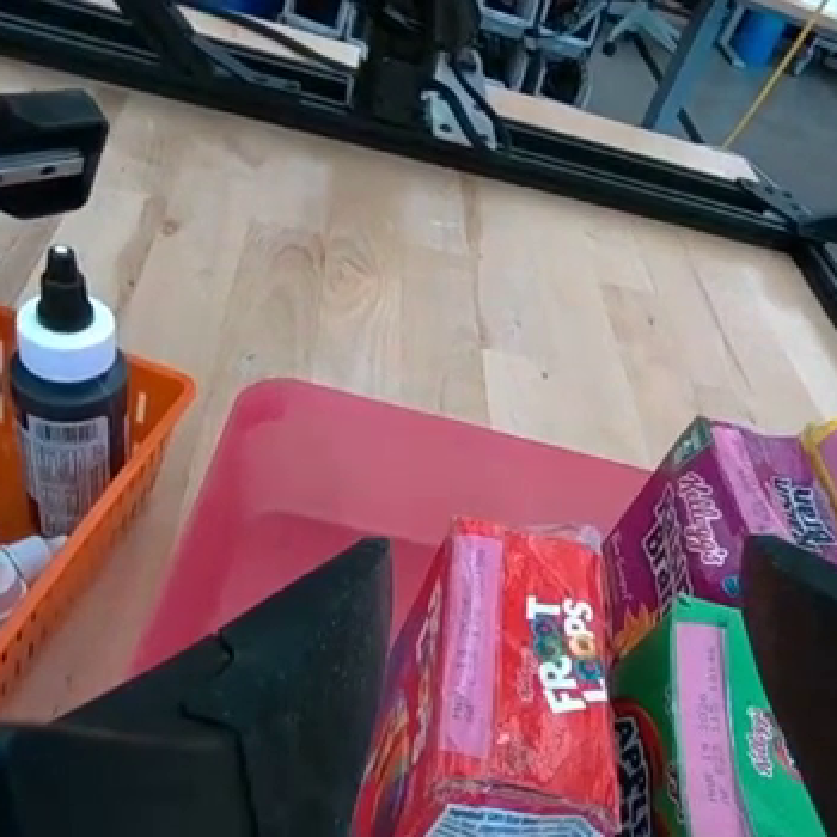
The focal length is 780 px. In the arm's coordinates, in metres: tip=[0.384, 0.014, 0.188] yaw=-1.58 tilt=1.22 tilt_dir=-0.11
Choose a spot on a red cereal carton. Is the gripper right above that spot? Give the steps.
Red cereal carton: at (489, 773)
Going straight down, the gripper lands at: (447, 779)
Error right in the image: about 0.008 m
Error up in the image: about 0.001 m
Image right, in the arm's axes = (cos(yaw), sin(yaw)) = (cos(-1.58), sin(-1.58)) = (-0.009, -1.000)
Image up, in the arm's axes = (-sin(yaw), cos(yaw)) = (1.000, -0.009)
Move = error right * image right + error up * image up = 0.008 * (-0.009, -1.000) + 0.001 * (1.000, -0.009) = (0.001, -0.008) m
Target = tip + move = (0.384, 0.014) + (0.001, -0.008) = (0.385, 0.006) m
Distance to move = sqrt(0.001^2 + (-0.008)^2) = 0.008 m
Lined up (within 0.02 m)? 0.008 < 0.02, so yes
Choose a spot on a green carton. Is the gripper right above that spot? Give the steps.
Green carton: at (716, 799)
Going straight down, the gripper lands at: (447, 779)
Error right in the image: about 0.060 m
Error up in the image: about 0.004 m
Image right, in the arm's axes = (cos(yaw), sin(yaw)) = (cos(-1.58), sin(-1.58)) = (-0.009, -1.000)
Image up, in the arm's axes = (-sin(yaw), cos(yaw)) = (1.000, -0.009)
Move = error right * image right + error up * image up = 0.060 * (-0.009, -1.000) + 0.004 * (1.000, -0.009) = (0.003, -0.060) m
Target = tip + move = (0.384, 0.014) + (0.003, -0.060) = (0.387, -0.046) m
Distance to move = sqrt(0.003^2 + (-0.060)^2) = 0.060 m
Lined up (within 0.02 m)? 0.060 >= 0.02, so no
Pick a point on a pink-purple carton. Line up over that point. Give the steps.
Pink-purple carton: at (732, 489)
Going straight down, the gripper lands at: (447, 779)
Error right in the image: about 0.084 m
Error up in the image: about 0.099 m
Image right, in the arm's axes = (cos(yaw), sin(yaw)) = (cos(-1.58), sin(-1.58)) = (-0.009, -1.000)
Image up, in the arm's axes = (-sin(yaw), cos(yaw)) = (1.000, -0.009)
Move = error right * image right + error up * image up = 0.084 * (-0.009, -1.000) + 0.099 * (1.000, -0.009) = (0.098, -0.085) m
Target = tip + move = (0.384, 0.014) + (0.098, -0.085) = (0.482, -0.071) m
Distance to move = sqrt(0.098^2 + (-0.085)^2) = 0.130 m
Lined up to begin with (within 0.02 m)? 0.130 >= 0.02, so no
